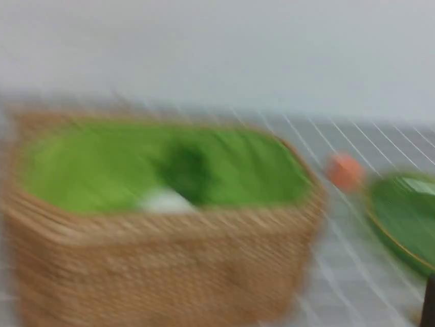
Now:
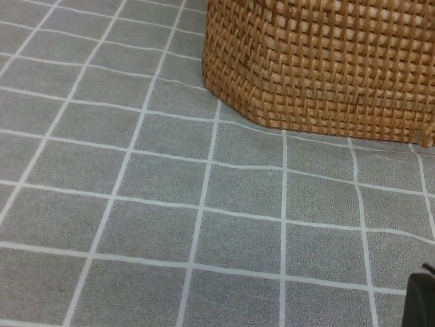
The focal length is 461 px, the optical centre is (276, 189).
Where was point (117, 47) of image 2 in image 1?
out of view
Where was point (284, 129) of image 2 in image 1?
out of view
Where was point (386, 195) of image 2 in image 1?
out of view
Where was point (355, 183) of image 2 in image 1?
out of view
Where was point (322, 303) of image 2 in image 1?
out of view
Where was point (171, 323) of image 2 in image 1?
out of view
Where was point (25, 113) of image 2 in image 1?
out of view
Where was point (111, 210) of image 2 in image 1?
out of view
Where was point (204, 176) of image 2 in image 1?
out of view
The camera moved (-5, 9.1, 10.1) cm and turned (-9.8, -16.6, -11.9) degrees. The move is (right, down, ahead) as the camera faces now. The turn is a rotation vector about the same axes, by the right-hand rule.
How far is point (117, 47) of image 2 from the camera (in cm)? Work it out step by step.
In image 1: out of view, so can't triangulate
Estimated depth ≈ 36.7 cm
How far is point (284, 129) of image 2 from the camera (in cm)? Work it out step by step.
In image 1: out of view, so can't triangulate
Estimated depth ≈ 33.3 cm
